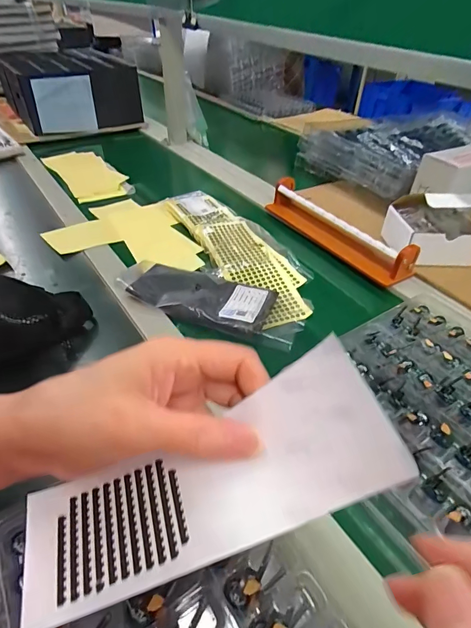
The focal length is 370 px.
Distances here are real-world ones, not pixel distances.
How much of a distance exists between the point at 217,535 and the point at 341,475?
6.2cm

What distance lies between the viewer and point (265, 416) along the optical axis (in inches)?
7.00

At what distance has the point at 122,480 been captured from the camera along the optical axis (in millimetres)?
194

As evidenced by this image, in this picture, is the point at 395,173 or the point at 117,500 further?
the point at 395,173

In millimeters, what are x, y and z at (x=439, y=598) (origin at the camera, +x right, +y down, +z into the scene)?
(63, 88, 112)

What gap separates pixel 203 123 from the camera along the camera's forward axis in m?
0.972

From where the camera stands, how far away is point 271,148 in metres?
1.240

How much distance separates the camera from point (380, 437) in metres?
0.143

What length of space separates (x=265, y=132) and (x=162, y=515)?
1.251 metres

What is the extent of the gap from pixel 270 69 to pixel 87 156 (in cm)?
79.8

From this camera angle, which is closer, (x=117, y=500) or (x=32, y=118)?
(x=117, y=500)

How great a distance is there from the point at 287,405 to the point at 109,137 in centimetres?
104.7

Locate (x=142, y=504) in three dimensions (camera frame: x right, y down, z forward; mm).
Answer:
(-46, 96, 184)

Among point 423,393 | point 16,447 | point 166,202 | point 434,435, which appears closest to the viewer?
point 16,447

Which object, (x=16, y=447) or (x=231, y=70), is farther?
(x=231, y=70)

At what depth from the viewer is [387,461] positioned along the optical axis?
0.141 m

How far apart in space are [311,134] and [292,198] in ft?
1.048

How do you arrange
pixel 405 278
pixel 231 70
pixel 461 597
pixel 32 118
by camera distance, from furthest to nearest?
pixel 231 70 → pixel 32 118 → pixel 405 278 → pixel 461 597

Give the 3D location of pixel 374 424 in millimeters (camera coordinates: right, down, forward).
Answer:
(55, 44, 145)

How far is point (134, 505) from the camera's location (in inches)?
7.31

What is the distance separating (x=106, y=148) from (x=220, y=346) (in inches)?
37.81

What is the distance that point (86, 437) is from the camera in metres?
0.168

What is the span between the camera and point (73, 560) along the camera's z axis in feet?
0.584
